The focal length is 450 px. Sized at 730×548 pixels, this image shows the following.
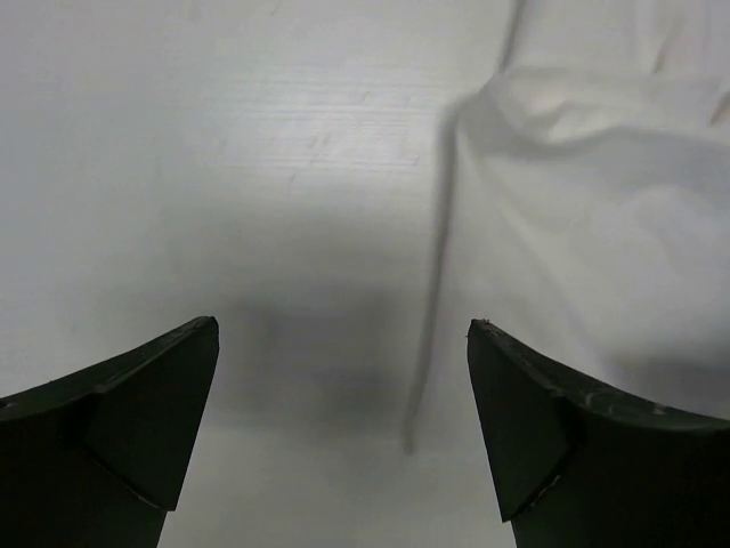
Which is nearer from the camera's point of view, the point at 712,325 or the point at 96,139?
the point at 96,139

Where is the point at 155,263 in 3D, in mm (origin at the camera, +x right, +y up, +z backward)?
(-99, 7, -219)

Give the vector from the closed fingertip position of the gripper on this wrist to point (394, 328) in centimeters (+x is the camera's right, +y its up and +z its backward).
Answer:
(2.5, -0.9, -8.1)

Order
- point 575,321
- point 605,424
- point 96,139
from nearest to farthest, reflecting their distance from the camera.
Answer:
point 605,424 < point 96,139 < point 575,321

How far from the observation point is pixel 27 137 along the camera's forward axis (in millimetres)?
206

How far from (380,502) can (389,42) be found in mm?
238

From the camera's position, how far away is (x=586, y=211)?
0.223 m

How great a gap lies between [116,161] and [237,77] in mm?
69

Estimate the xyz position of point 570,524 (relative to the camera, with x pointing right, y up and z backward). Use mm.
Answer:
(38, -43, -78)

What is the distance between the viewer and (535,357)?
10.5 centimetres

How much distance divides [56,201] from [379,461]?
21.0 centimetres

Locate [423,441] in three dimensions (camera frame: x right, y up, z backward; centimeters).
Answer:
(3.7, -8.9, -24.4)

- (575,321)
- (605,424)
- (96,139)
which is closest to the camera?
(605,424)

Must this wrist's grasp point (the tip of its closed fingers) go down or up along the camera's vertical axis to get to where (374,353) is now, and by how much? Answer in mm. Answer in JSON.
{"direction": "down", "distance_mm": 22}

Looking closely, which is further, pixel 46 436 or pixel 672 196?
pixel 672 196

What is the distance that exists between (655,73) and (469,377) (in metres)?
0.174

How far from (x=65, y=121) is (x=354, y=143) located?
134mm

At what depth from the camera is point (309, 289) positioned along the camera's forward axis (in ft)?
0.738

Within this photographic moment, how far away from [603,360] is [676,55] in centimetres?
15.4

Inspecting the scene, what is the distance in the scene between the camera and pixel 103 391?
8.5 cm

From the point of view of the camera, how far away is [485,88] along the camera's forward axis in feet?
0.689

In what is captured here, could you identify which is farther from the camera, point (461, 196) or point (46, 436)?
point (461, 196)

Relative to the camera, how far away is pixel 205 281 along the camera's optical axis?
22.2 centimetres

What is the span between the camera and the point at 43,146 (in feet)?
0.678

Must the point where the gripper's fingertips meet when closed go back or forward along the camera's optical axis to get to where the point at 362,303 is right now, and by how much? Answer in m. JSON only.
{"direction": "forward", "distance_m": 0.078}

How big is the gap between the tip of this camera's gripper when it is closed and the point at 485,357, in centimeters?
4.8

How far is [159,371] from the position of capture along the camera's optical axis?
107mm
